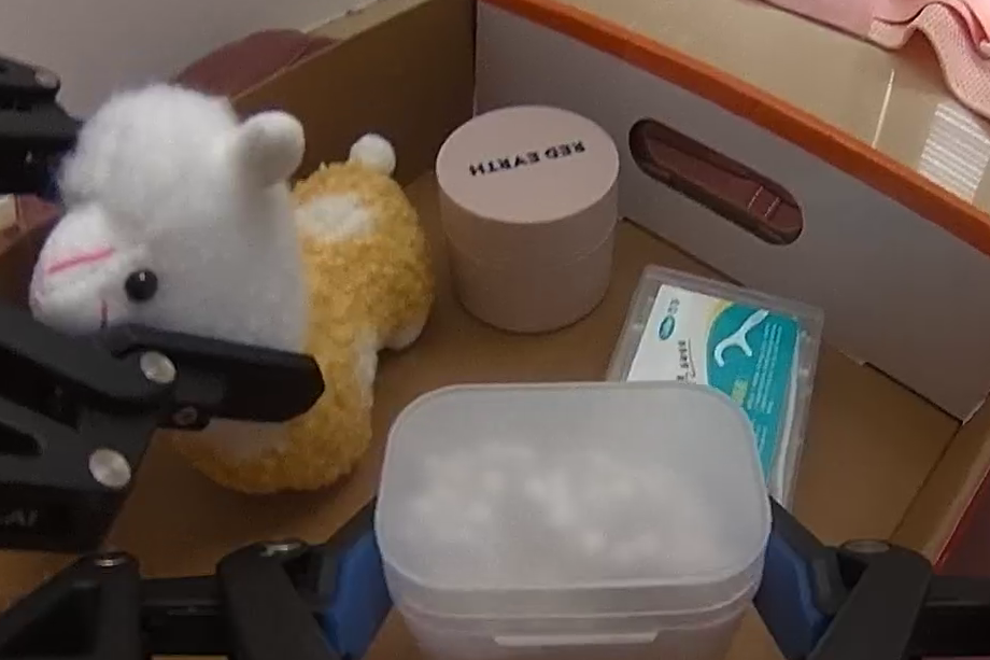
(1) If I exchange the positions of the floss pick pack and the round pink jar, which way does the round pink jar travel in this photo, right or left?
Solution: right
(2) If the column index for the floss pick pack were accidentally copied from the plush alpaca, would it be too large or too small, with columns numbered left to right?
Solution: too small
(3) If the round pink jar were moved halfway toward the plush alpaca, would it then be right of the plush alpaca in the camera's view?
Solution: yes
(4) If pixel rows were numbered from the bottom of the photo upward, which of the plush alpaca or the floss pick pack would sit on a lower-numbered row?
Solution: the floss pick pack
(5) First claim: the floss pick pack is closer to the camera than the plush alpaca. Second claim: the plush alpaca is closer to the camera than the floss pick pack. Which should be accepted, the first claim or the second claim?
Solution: the second claim
